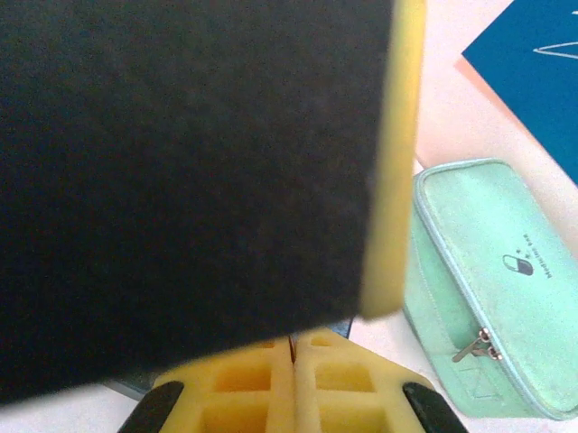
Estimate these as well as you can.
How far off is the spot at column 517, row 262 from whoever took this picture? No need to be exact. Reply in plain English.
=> The spot at column 517, row 262 lies at roughly 374 mm from the camera.
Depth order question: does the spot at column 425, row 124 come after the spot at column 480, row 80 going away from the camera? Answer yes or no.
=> yes
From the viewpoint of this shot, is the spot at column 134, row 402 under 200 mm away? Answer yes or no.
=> no
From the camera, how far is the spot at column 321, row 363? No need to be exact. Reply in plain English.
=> The camera is separated from the spot at column 321, row 363 by 72 mm.
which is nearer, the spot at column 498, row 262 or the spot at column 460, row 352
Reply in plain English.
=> In the comparison between the spot at column 498, row 262 and the spot at column 460, row 352, the closer to the camera is the spot at column 460, row 352.
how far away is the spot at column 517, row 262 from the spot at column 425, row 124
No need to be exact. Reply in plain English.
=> The 3D distance between the spot at column 425, row 124 and the spot at column 517, row 262 comes to 259 mm.
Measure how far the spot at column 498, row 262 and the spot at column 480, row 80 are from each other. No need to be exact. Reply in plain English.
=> The distance of the spot at column 498, row 262 from the spot at column 480, row 80 is about 256 mm.
